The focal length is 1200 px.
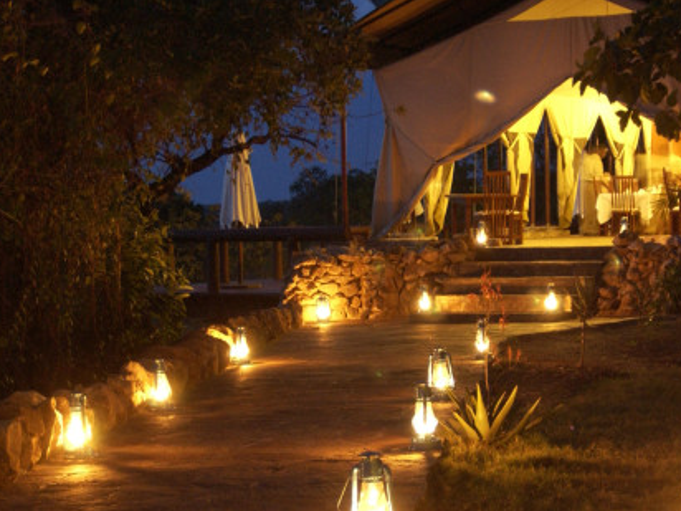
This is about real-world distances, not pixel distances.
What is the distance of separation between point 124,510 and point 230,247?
67.0 feet

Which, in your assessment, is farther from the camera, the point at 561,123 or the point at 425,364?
the point at 561,123

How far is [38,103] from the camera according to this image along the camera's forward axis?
278 inches

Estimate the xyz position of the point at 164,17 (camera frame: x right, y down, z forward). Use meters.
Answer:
(-1.24, -1.68, 8.66)

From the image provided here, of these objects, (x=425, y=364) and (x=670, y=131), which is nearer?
(x=670, y=131)

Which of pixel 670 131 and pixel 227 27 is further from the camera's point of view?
pixel 227 27

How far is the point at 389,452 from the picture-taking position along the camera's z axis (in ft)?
21.4

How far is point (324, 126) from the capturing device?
11.9 meters

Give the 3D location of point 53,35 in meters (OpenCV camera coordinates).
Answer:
(-1.78, -1.37, 7.66)

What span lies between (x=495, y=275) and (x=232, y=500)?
381 inches

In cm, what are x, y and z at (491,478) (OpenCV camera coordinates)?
(73, 108, 571)

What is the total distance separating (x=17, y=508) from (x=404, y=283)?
33.0 ft

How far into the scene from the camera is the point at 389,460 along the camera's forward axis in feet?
20.6

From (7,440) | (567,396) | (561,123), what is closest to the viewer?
(7,440)

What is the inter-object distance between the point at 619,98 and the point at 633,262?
10.6 metres

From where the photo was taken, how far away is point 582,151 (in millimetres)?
19909

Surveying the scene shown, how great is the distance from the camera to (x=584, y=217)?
19346 millimetres

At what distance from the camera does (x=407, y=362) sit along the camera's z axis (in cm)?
1040

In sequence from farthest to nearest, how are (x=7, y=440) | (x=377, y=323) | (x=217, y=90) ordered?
(x=377, y=323), (x=217, y=90), (x=7, y=440)

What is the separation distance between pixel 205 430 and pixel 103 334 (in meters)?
2.99

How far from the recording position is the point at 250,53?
9116mm

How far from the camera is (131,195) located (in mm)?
9954

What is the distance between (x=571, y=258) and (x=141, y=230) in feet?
20.1
